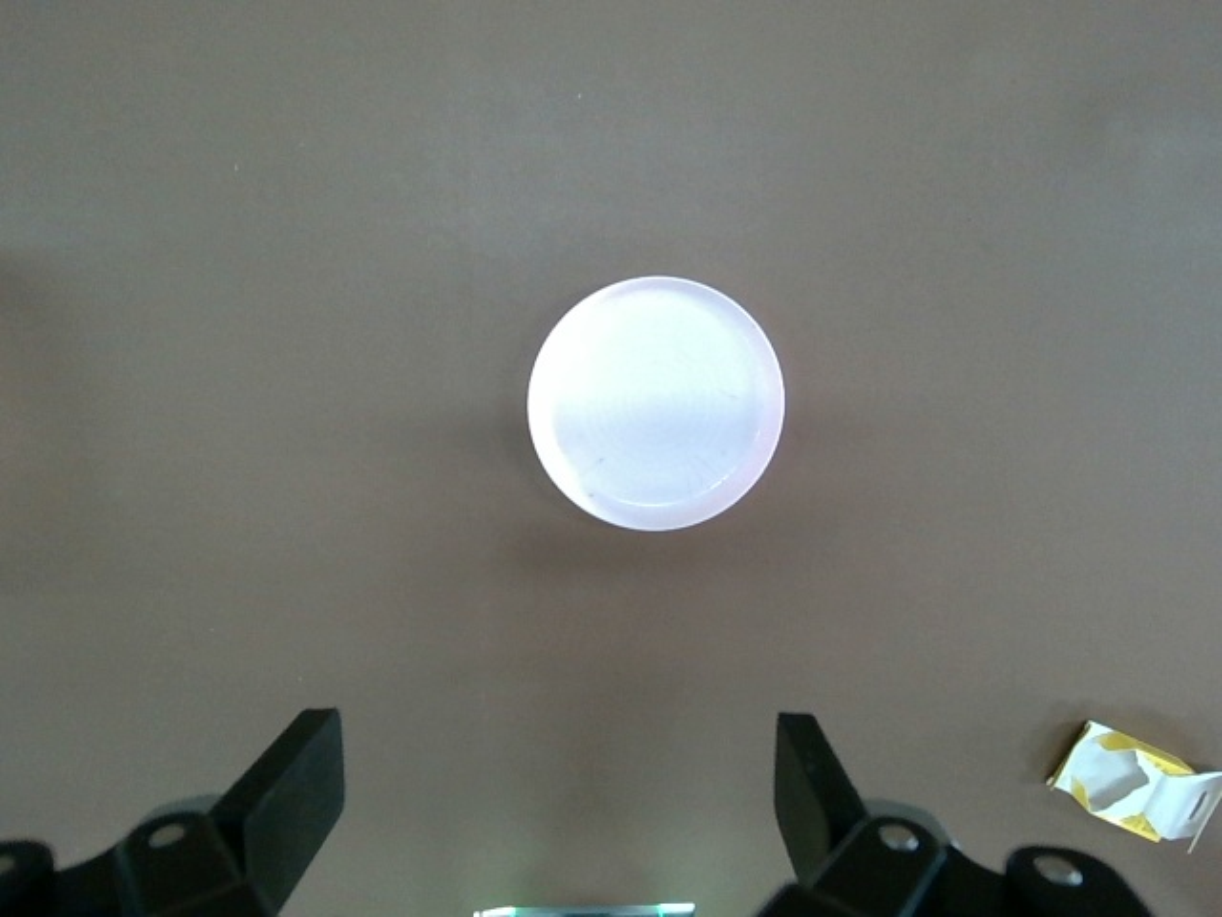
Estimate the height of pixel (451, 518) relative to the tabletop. Approximately 0.0 cm
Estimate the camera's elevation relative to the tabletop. Approximately 54.3 cm
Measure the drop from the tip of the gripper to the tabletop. Approximately 39.8 cm
